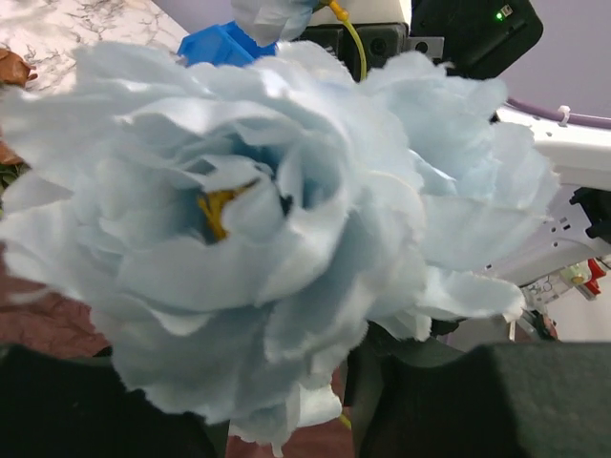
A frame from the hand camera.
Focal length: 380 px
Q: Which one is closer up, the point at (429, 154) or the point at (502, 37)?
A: the point at (429, 154)
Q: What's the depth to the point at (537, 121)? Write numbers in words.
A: thirty-one centimetres
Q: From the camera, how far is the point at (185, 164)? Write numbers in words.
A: six centimetres
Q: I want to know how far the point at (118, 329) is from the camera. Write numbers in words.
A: six centimetres
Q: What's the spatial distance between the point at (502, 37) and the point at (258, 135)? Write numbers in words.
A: twenty-four centimetres
